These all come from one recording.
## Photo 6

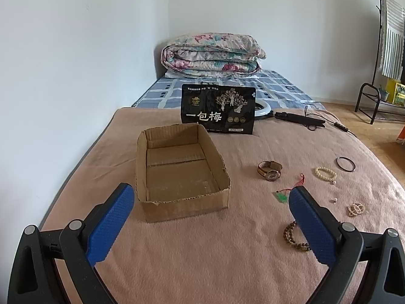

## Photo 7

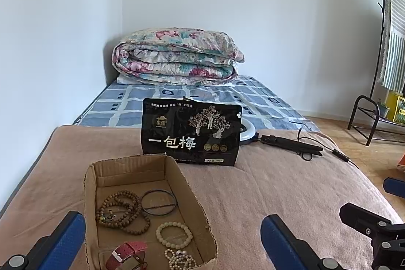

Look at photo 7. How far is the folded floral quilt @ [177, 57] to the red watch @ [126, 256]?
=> ~112.2 cm.
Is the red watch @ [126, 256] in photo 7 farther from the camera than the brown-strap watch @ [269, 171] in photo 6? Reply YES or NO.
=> NO.
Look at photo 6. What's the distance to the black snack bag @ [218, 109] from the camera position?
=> ~58.8 cm.
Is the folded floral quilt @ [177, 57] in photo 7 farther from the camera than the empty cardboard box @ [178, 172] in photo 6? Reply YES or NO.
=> YES.
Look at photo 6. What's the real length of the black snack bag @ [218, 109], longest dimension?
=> ~23.5 cm.
